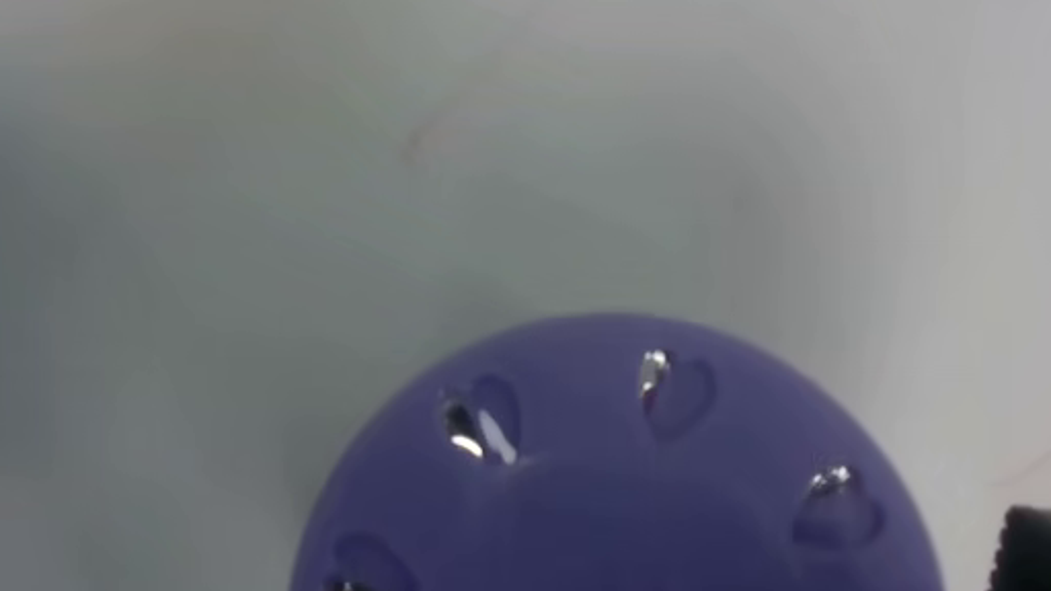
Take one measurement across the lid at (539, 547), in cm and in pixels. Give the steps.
Physical span ≈ 7.0 cm
Endpoints: (298, 547), (932, 547)
Span in pixels = 932 - 298 = 634 px
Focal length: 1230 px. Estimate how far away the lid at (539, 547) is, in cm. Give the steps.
Distance from the camera = focal length × physical span / span in pixels = 1230 × 7.0 / 634 = 13.6 cm
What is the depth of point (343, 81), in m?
0.195
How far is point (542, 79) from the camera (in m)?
0.195
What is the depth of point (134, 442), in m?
0.187
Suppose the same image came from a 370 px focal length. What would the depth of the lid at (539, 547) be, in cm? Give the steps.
Distance from the camera = focal length × physical span / span in pixels = 370 × 7.0 / 634 = 4.1 cm
